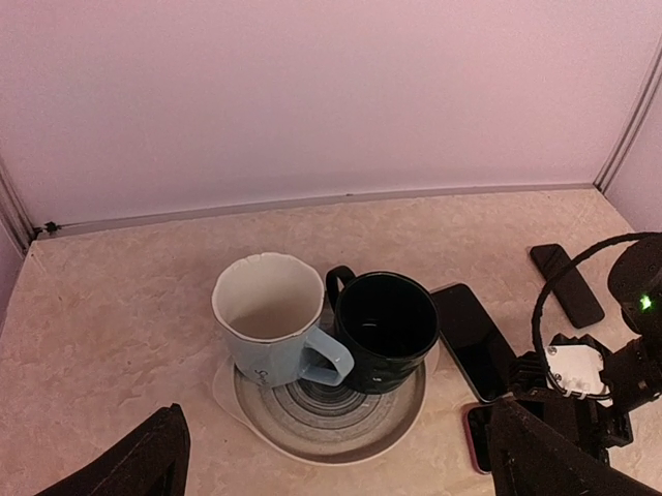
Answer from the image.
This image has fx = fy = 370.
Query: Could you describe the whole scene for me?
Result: Two mugs, one light blue and one black, sit together on a round grey plate on a pale tabletop. Several dark, flat, phone-like objects lie to the right, near a black device with a cable and a small green light. A plain, pale panel stands behind the table, and dark gripper fingers show at the bottom edge.
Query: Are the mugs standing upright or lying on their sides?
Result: Standing upright
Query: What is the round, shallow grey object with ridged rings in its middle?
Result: It looks like a plate or shallow dish.
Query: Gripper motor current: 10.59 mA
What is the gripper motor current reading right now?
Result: 10.59 mA
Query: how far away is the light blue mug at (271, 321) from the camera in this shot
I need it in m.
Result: roughly 0.320 metres
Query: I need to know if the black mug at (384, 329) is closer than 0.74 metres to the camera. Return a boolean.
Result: true
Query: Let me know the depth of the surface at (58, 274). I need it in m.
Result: roughly 0.393 metres
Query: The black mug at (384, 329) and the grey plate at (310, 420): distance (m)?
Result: roughly 0.113 metres
